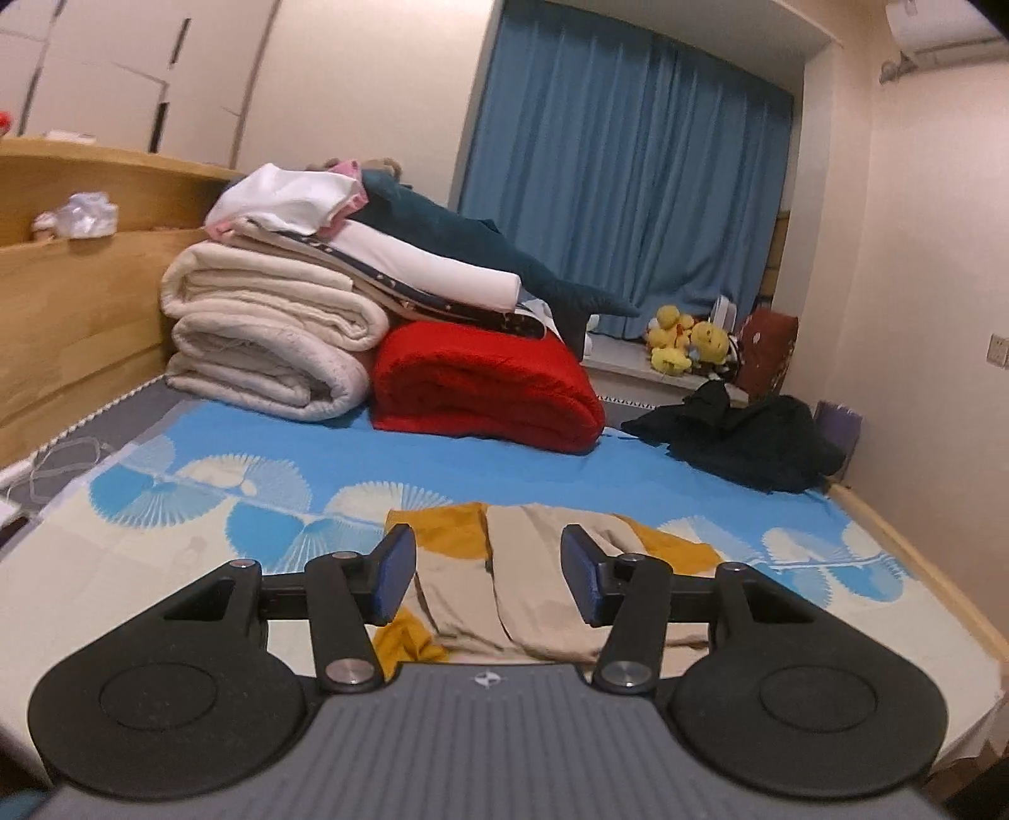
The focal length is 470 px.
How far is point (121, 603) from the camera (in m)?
0.434
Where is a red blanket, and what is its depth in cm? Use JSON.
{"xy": [443, 380], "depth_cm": 107.5}
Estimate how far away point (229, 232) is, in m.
0.992
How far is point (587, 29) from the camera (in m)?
1.734
